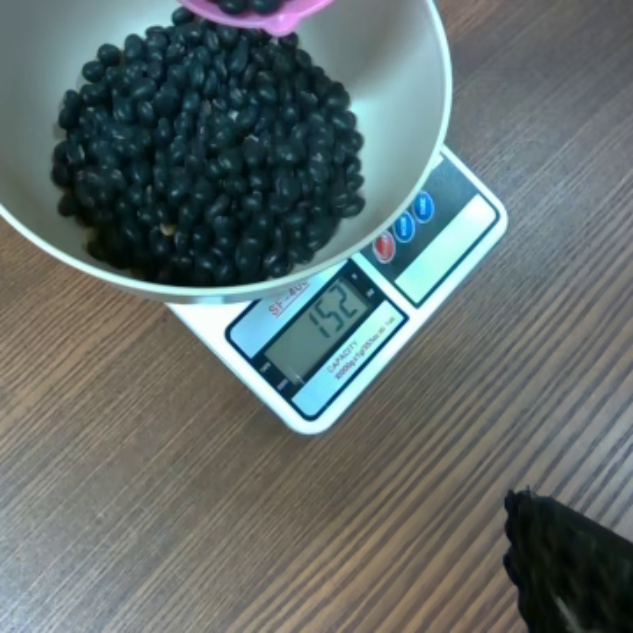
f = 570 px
- Does the display at (317,331) appear on the left or right relative to the tool tip?
- Right
